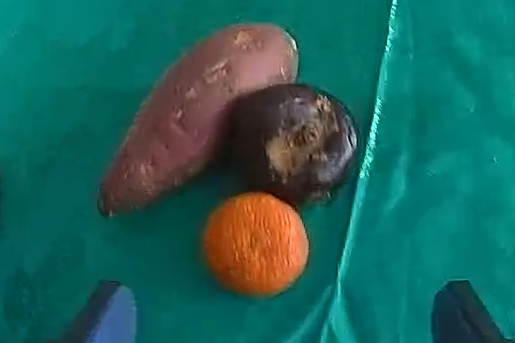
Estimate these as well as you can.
- wondering how long the long reddish sweet potato at (x=171, y=141) is
Report lengths in inches. Tell me briefly.
- About 3.5 inches, I think.
- Quick one: is the long reddish sweet potato at (x=171, y=141) under 0.5 inches wide?
- no
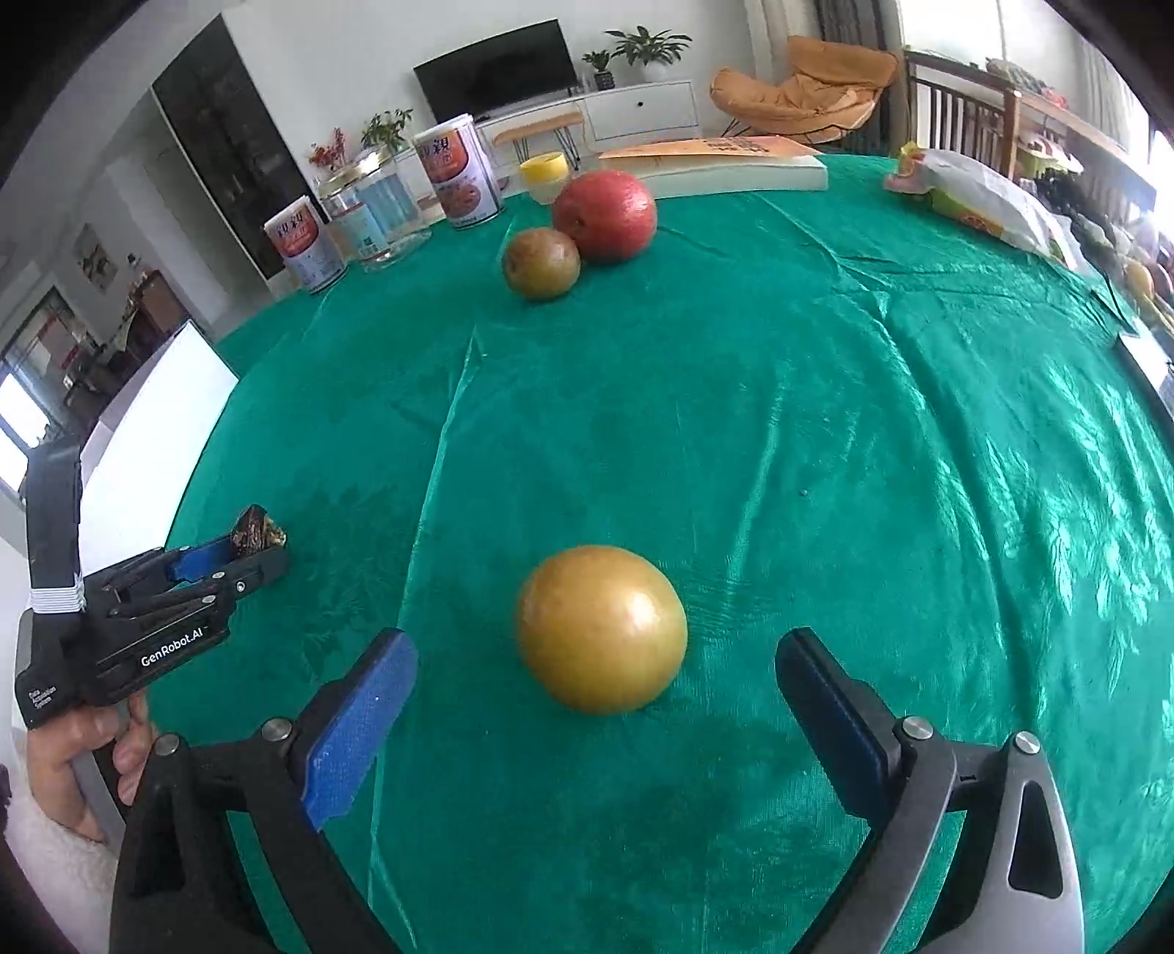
- Quick one: is the smooth yellow-orange round fruit at (x=601, y=617) under 3 inches wide?
- yes
